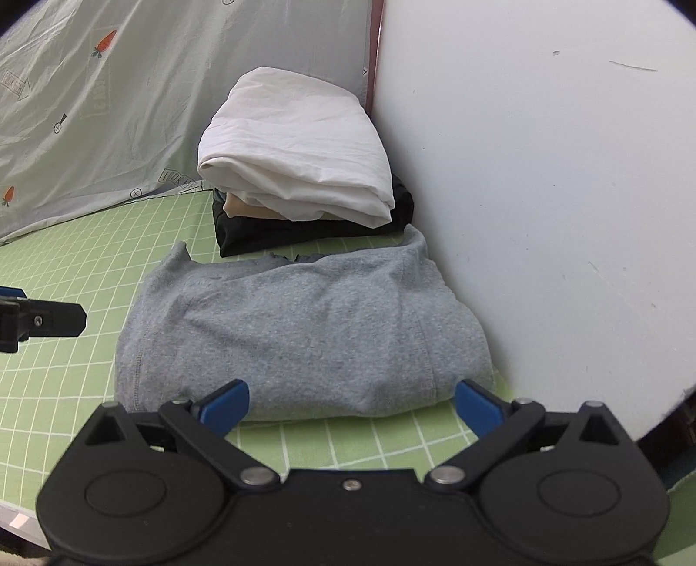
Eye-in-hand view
### Which of these is closer to the viewer: the point at (164, 139) or the point at (209, 365)? Return JSON.
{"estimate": "point at (209, 365)"}

### Which of these is closer to the viewer: the point at (397, 419) or the point at (196, 391)? Return JSON.
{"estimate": "point at (196, 391)"}

### Which of these is closer to the viewer: the point at (459, 193) or the point at (349, 66)? Return JSON.
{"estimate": "point at (459, 193)"}

### How far into the scene is the point at (257, 52), counting from the camera (centimetres)? Return JSON.
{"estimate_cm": 43.1}

